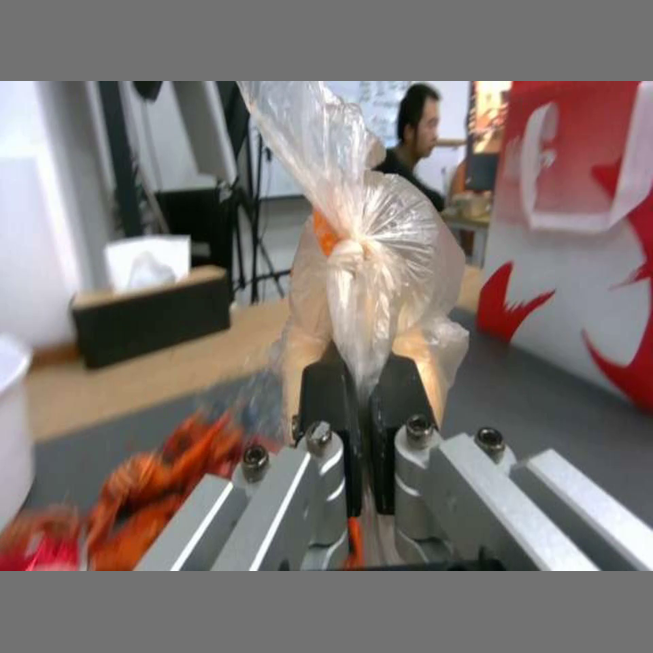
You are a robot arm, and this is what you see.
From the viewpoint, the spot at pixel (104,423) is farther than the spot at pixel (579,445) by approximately 0.06 m.
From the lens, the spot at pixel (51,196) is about 0.49 m away.
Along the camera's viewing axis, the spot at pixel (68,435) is 0.38 m out.
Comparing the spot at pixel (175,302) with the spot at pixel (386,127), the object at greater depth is the spot at pixel (386,127).
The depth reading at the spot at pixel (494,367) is 0.46 m.
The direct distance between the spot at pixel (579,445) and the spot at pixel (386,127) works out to 2.80 m.
